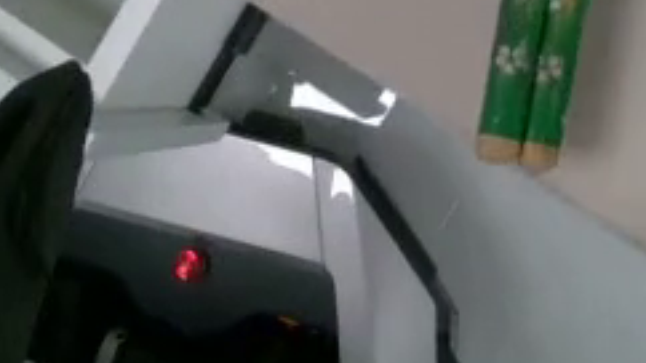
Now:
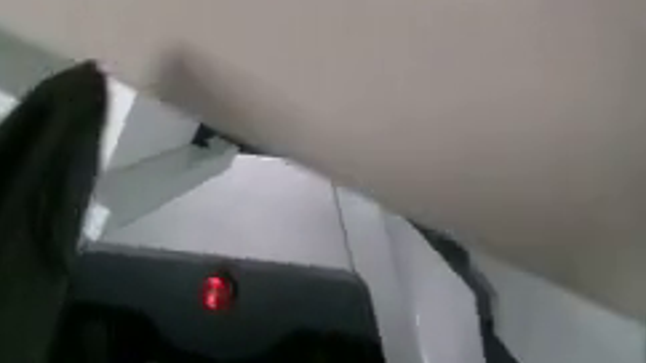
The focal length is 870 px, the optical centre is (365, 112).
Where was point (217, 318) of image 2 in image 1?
[187, 290]
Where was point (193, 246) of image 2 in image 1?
[173, 217]
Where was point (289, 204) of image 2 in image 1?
[270, 189]
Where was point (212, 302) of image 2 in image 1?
[183, 274]
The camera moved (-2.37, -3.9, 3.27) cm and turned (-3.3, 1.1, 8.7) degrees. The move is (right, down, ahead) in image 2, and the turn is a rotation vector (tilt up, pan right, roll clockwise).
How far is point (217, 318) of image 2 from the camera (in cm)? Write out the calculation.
Same point in image 1: (187, 290)
Lens distortion: small
Without the rotation = (187, 290) rotated by (3.3, -1.1, -8.7) degrees = (197, 265)
Disparity in y = 265 - 318 = -53 px
Pixels from centre = 265 - 112 = 153 px
Depth = (focal length * move down - pixels from centre * move ahead) / disparity = (870 * (-3.9) - 153 * 3.27) / (-53) = (-3393 - 500.31) / (-53) = -3893.31 / (-53) = 73.5 cm
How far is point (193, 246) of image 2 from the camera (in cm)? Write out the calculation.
Same point in image 1: (173, 217)
Lens distortion: small
Without the rotation = (173, 217) rotated by (3.3, -1.1, -8.7) degrees = (171, 196)
Disparity in y = 196 - 246 = -50 px
Pixels from centre = 196 - 112 = 84 px
Depth = (focal length * move down - pixels from centre * move ahead) / disparity = (870 * (-3.9) - 84 * 3.27) / (-50) = (-3393 - 274.68) / (-50) = -3667.68 / (-50) = 73.4 cm
